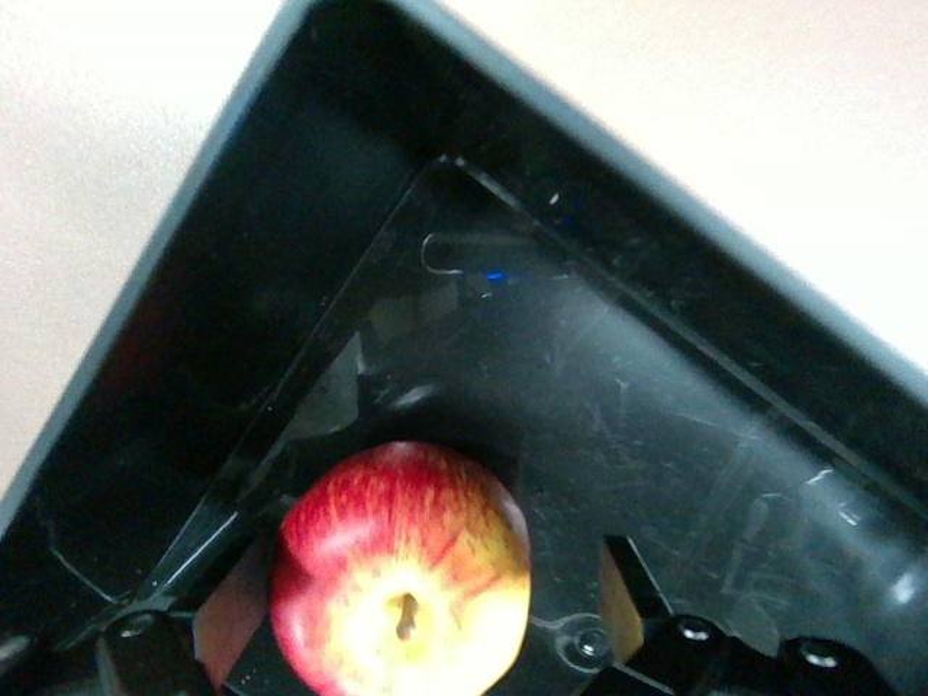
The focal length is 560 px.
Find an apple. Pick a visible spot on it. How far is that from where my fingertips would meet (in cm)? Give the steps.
Where the fingertips would meet: at (433, 566), depth ~ 16.4 cm
Apple: at (402, 570), depth ~ 13.6 cm
Ahead = object depth - fingertip depth = 13.6 - 16.4 = -2.8 cm
Right of the fingertips ~ -0.6 cm
Down from the fingertips ~ -1.0 cm
Total distance = sqrt(ahead**2 + right**2 + down**2) = sqrt((-2.8)**2 + (-0.6)**2 + (-1.0)**2) = 3.0 cm
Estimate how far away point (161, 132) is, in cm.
19.1
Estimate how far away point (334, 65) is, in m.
0.10
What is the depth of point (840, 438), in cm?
17.8
